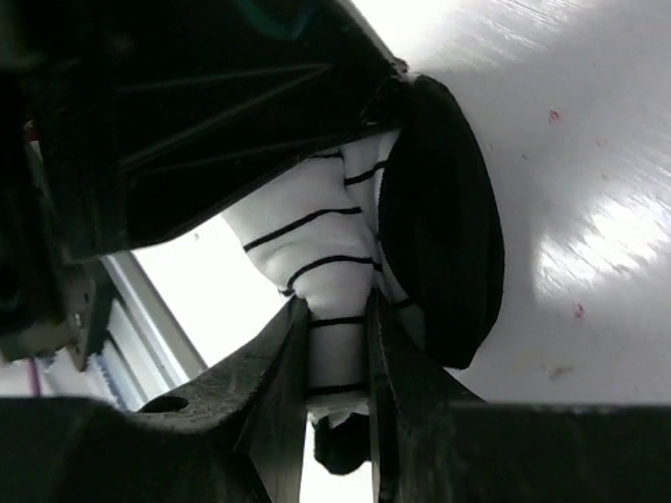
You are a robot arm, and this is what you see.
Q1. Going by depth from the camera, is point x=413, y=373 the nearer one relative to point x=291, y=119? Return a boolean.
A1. True

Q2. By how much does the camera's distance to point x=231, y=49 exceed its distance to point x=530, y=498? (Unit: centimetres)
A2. 6.0 cm

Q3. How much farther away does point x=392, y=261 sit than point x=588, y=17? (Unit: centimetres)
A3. 3.1 cm

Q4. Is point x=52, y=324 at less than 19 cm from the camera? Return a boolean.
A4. True

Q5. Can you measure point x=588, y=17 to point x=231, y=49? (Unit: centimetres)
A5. 7.2 cm

